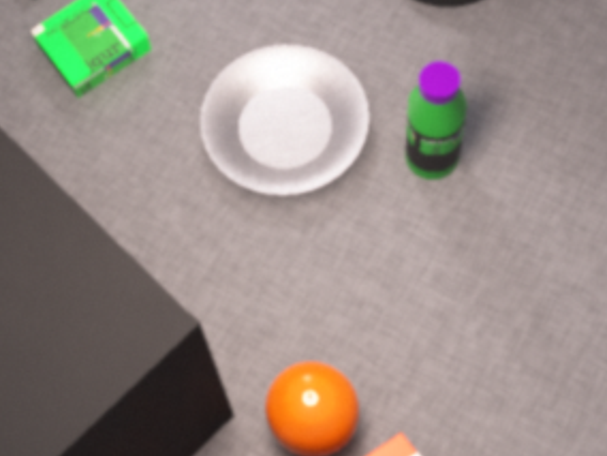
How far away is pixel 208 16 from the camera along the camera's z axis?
3.814 ft

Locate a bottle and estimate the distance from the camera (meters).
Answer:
[434,123], 1.001 meters

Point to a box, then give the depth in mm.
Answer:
(90, 39), 1128 mm

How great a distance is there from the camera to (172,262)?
1074 millimetres

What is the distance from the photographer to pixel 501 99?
3.666 ft

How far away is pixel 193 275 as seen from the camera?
106.9 centimetres
